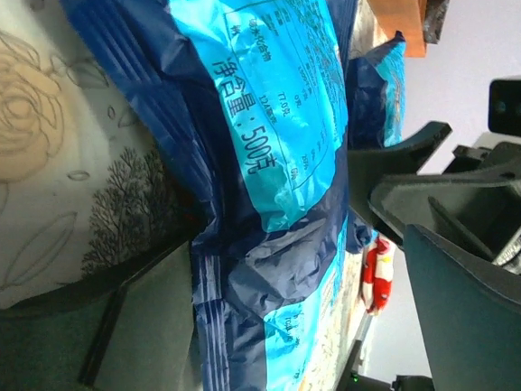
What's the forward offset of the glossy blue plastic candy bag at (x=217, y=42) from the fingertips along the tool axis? About 1.1cm along the axis.
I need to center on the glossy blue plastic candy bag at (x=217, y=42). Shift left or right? I'm going with left.
